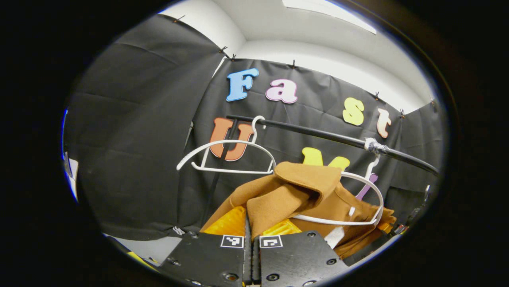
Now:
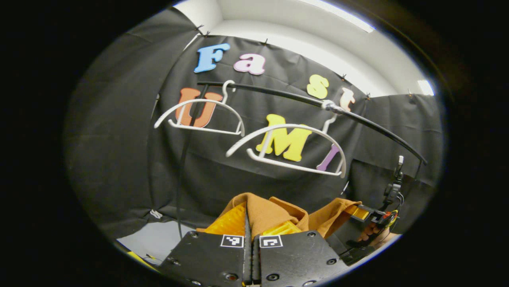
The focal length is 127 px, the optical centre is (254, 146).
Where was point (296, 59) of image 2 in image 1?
[327, 82]
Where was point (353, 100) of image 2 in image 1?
[389, 122]
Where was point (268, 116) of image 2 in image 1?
[303, 150]
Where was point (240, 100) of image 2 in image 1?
[274, 133]
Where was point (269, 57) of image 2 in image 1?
[300, 82]
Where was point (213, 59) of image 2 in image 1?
[244, 86]
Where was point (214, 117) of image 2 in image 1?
[247, 152]
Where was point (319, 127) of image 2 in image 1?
[357, 158]
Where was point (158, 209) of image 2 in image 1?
[181, 227]
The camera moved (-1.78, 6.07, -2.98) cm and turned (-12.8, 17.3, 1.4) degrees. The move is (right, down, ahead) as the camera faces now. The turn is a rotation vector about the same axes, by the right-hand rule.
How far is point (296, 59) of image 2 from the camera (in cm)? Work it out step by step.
In image 1: (327, 82)
Lens distortion: too large to triangulate
Depth by eye ≈ 71.4 cm
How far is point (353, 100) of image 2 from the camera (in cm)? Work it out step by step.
In image 1: (389, 122)
Lens distortion: too large to triangulate
Depth by eye ≈ 73.3 cm
